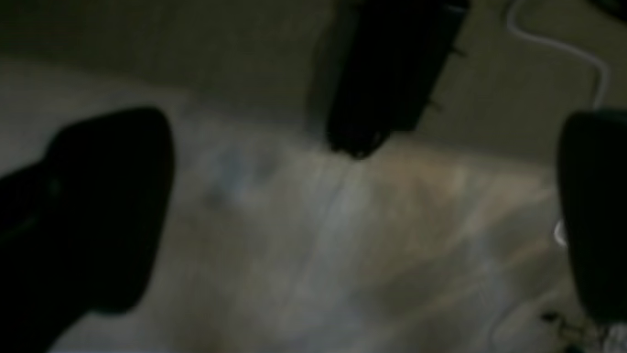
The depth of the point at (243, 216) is 0.868m.
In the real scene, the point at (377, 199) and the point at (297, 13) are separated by 0.364m, point to point.
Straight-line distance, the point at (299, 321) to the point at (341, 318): 0.092m.
